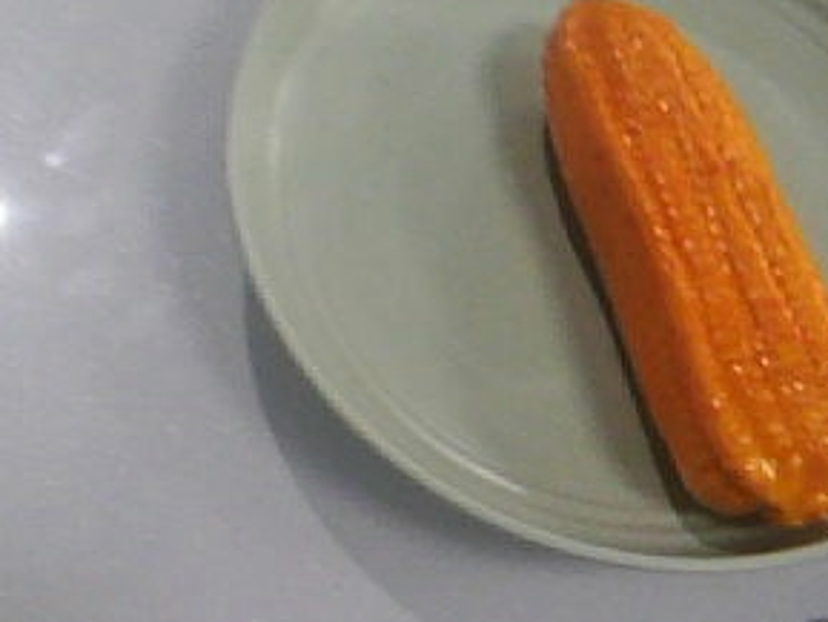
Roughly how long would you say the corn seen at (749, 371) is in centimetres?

Looks like 13.2cm.

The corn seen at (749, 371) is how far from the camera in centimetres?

Looks like 29.2cm.

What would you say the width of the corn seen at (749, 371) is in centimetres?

4.4cm wide.

